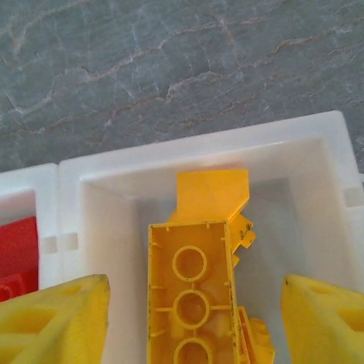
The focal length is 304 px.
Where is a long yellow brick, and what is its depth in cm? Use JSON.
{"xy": [190, 287], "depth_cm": 12.0}
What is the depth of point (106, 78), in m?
0.227
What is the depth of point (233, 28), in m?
0.222
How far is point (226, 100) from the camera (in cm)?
21.1
